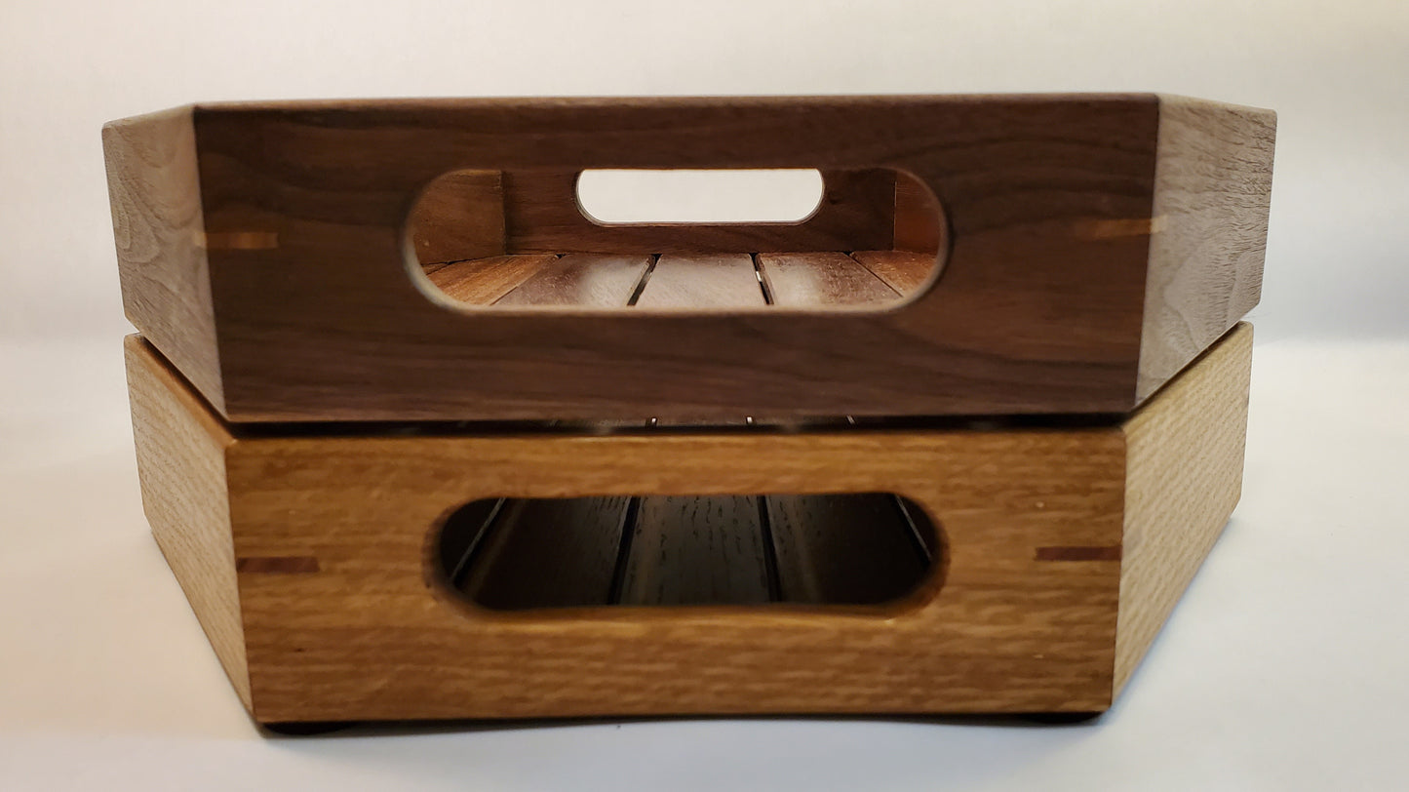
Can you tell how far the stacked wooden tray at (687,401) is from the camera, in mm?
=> 559 millimetres.
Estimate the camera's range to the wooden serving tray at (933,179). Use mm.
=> 545 millimetres.
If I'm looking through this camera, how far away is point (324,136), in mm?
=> 540 millimetres.
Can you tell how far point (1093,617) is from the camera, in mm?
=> 586 millimetres.
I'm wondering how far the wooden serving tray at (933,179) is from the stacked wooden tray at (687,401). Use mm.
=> 111 millimetres.
